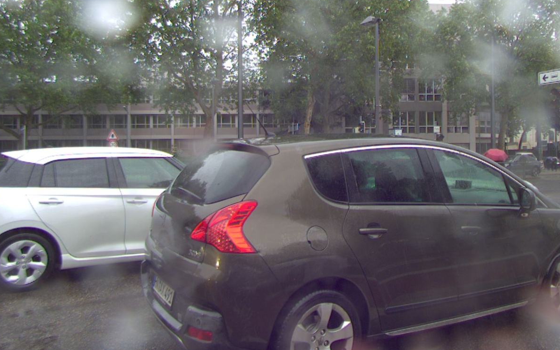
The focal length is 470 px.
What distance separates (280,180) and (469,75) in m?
42.3

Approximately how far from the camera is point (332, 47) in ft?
98.7

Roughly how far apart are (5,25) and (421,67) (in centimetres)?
4253

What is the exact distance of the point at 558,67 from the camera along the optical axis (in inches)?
614

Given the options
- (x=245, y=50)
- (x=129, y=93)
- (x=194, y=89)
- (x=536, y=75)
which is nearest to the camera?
(x=536, y=75)

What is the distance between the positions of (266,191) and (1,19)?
5151 cm

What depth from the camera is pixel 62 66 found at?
45.7 metres

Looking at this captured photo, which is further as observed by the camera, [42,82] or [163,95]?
[42,82]

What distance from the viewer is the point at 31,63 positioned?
50611mm

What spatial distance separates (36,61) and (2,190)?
4516 centimetres

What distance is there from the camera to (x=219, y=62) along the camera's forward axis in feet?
123

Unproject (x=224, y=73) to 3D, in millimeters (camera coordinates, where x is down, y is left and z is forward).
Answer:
(-8349, 4698, 39433)

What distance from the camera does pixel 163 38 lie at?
3217cm

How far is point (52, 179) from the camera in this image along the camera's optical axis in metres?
5.34

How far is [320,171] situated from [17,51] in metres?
49.5

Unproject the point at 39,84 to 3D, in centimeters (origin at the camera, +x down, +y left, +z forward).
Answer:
(-842, 2308, 4500)

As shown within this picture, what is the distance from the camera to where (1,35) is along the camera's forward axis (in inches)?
1677

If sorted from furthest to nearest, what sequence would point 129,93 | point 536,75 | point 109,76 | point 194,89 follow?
point 109,76 > point 129,93 > point 194,89 > point 536,75

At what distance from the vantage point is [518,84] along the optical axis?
43.5 meters

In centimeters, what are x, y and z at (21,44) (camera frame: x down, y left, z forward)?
(-1212, 2495, 4499)

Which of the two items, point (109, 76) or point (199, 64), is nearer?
point (199, 64)

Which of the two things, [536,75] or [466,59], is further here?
[466,59]

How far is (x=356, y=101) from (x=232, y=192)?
45.7 meters
